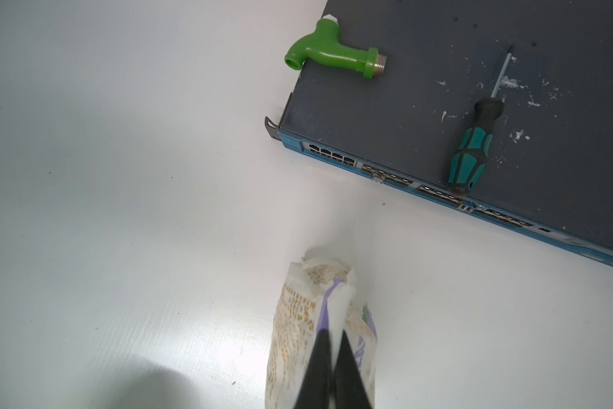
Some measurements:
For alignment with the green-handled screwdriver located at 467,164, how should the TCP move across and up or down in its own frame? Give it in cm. It's 12.7 cm right and 2.3 cm up.
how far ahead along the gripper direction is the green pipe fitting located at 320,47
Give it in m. Approximately 0.228 m.
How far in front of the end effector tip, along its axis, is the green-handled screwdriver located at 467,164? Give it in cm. Still 15.3 cm.
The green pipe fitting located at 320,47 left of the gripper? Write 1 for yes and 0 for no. 1
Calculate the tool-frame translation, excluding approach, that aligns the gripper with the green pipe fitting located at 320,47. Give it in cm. Move the gripper 1.3 cm left and 11.7 cm up.
